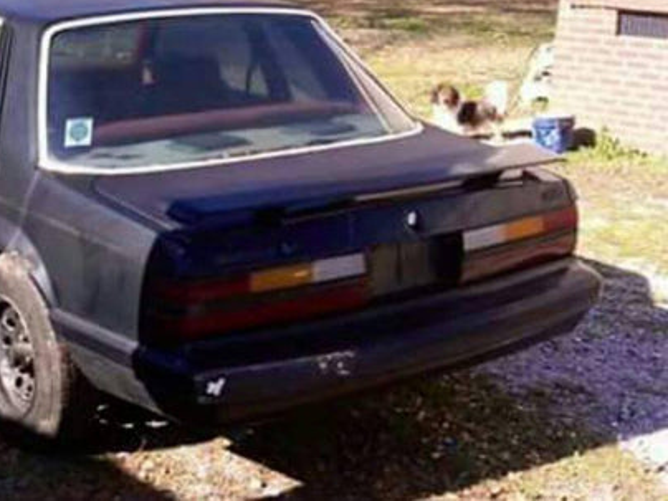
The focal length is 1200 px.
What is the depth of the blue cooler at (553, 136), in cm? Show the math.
Endpoints: (531, 133), (573, 133)
Physical size ≈ 31.2 cm
Apparent size = 573 - 531 = 42 px
Depth = focal length * physical size / apparent size = 1200 * 31.2 / 42 = 891.4 cm
